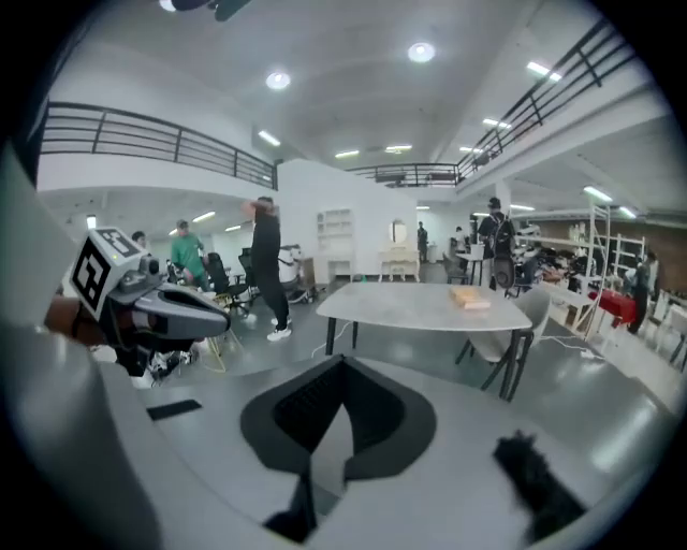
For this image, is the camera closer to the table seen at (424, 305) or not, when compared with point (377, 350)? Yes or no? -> yes
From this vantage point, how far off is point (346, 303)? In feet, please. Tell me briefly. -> 3.2ft or so.
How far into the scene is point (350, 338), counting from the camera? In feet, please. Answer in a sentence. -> The depth is 6.0ft.
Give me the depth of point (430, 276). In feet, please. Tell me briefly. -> 13.9ft from the camera.
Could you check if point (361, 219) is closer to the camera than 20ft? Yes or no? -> yes
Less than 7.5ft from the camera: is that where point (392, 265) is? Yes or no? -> no
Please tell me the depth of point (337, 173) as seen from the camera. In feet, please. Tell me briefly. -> Roughly 13.0ft.
